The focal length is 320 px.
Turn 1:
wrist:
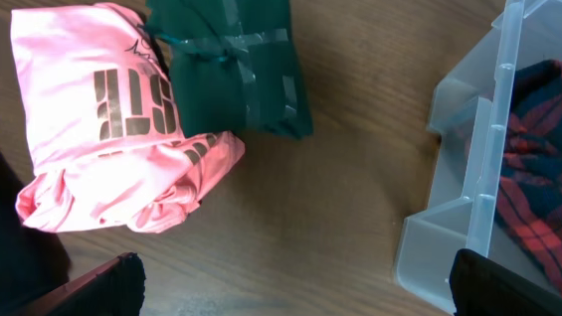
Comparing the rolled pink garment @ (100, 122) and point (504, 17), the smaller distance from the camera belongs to point (504, 17).
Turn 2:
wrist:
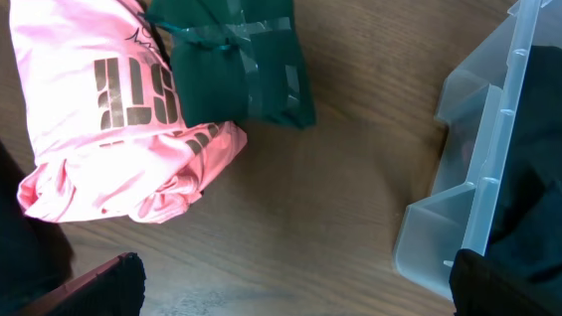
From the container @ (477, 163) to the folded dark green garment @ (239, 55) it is 20.8 centimeters.
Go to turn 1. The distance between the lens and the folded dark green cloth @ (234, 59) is 29.3 centimeters.
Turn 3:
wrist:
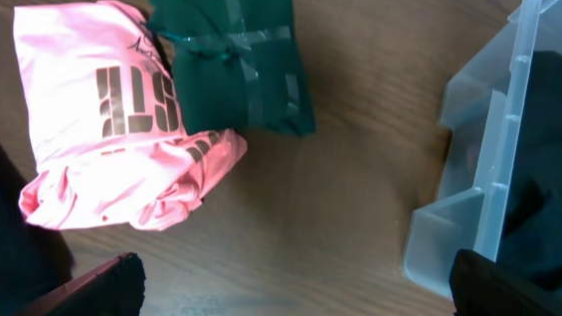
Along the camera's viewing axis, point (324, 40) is 36.2 centimeters out.
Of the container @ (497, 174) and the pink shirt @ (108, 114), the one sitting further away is the pink shirt.
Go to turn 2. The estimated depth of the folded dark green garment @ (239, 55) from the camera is 28.7 centimeters.
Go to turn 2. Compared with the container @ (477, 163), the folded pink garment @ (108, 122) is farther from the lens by 5.6 centimeters.
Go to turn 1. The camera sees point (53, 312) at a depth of 6.4 centimeters.
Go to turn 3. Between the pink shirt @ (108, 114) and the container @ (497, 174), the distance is 29.3 centimeters.
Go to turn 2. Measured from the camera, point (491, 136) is 20.4 centimeters away.
